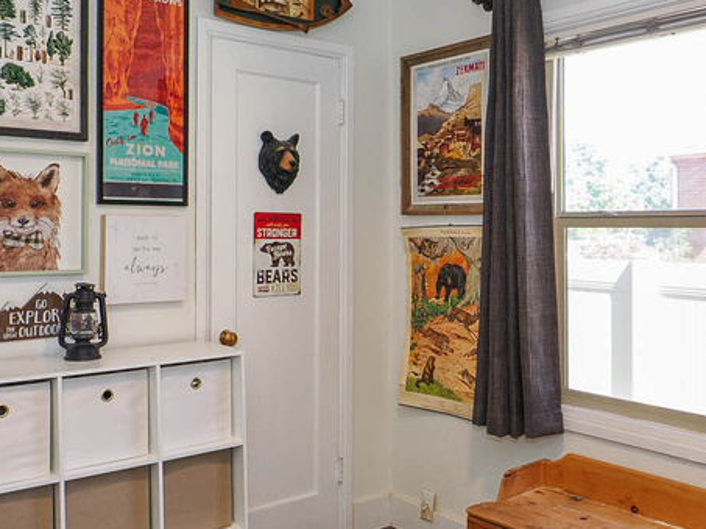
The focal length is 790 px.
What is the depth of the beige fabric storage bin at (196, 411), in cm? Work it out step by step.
Edge pixels: (196, 363), (196, 446)
Actual size: about 27.9 cm
Size in the image = 446 - 363 = 83 px
Distance from the camera = focal length * actual size / size in the image = 790 * 27.9 / 83 = 265.6 cm
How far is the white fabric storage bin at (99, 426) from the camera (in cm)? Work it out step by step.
Edge pixels: (104, 374), (104, 463)
Actual size: about 27.8 cm
Size in the image = 463 - 374 = 89 px
Distance from the camera = focal length * actual size / size in the image = 790 * 27.8 / 89 = 246.8 cm
